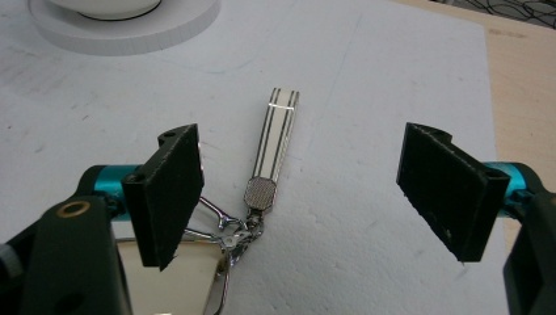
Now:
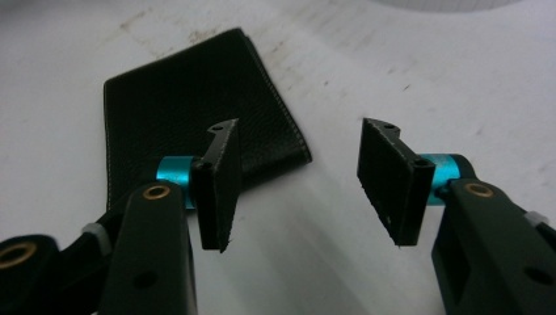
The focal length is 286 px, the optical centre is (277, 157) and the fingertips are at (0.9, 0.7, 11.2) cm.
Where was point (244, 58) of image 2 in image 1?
out of view
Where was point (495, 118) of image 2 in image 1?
[149, 127]
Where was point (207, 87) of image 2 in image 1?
out of view
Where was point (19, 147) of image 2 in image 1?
out of view
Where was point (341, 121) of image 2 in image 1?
[18, 156]
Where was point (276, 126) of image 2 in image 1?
out of view
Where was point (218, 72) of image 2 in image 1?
out of view
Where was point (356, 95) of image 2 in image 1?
[37, 132]
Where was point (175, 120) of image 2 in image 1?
out of view
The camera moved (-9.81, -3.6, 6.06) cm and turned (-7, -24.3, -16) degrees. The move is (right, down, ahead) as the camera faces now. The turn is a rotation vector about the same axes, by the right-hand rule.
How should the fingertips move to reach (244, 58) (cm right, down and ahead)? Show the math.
Match in image 1: out of view, so can't triangulate
Depth ≈ 18.0 cm
Right of the camera = (x − centre x) × depth ÷ focal length = (244 − 277) × 18.0 ÷ 286 = -2.1 cm
Down from the camera = (y − centre y) × depth ÷ focal length = (58 − 157) × 18.0 ÷ 286 = -6.2 cm
Offset = (right, down, depth) − fingertips = (-2.1, -6.2, 18.0) − (0.9, 0.7, 11.2) = (-3.0, -6.9, 6.8) cm
If I closed now, would that point be between the fingertips? no
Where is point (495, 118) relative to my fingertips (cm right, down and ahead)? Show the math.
Match in image 1: (149, 127)
Lens distortion: small
With the camera's turn undone = (149, 127) rotated by (7, 24.3, 16) degrees = (292, 79)
Parallax in x = 292 − 495 = -203 px
Pixels from centre = 292 − 277 = 15 px
Depth = (focal length × move right − pixels from centre × move ahead) ÷ parallax = (286 × (-9.81) − 15 × 6.06) ÷ (-203) = (-2805.66 − 90.9) ÷ (-203) = -2896.56 ÷ (-203) = 14.3 cm
Right of the camera = (x − centre x) × depth ÷ focal length = (495 − 277) × 14.3 ÷ 286 = 10.9 cm
Down from the camera = (y − centre y) × depth ÷ focal length = (118 − 157) × 14.3 ÷ 286 = -2.0 cm
Offset = (right, down, depth) − fingertips = (10.9, -2.0, 14.3) − (0.9, 0.7, 11.2) = (10.0, -2.7, 3.1) cm
If I closed now, would that point be between the fingertips? no
